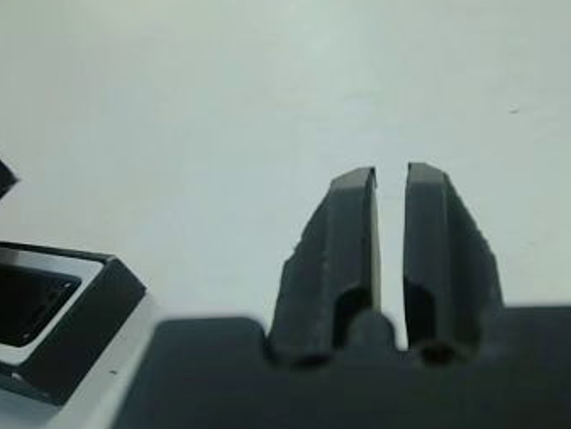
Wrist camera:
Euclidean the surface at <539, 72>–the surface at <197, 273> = 0.188 m
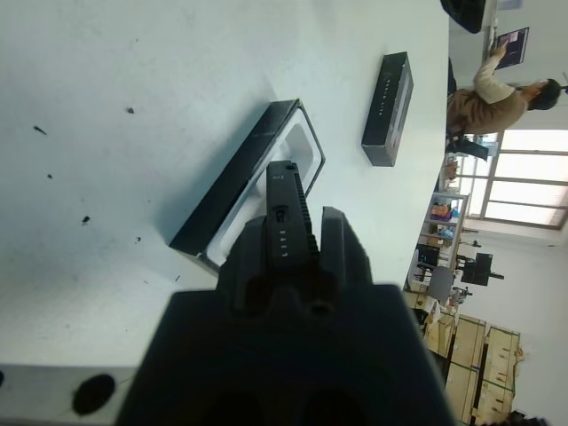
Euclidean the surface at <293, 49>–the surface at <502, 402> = 3.357 m
